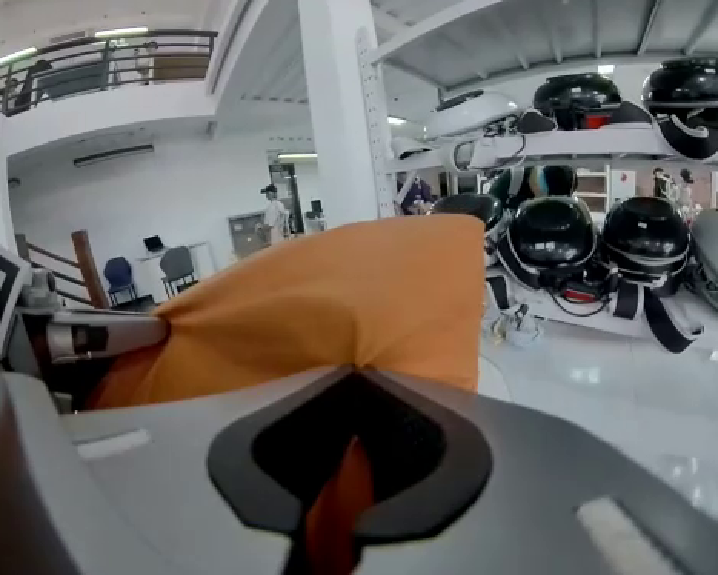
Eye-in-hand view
Input: Find the depth of the point at x=183, y=220. Use m.
Output: It's about 2.97 meters away.
Input: I want to know how far the point at x=166, y=269 is from the camera. Use m.
Output: 2.41 meters.
Input: Measure the point at x=548, y=225 to the point at x=166, y=269, straight line. Use m.
Output: Around 3.49 meters.
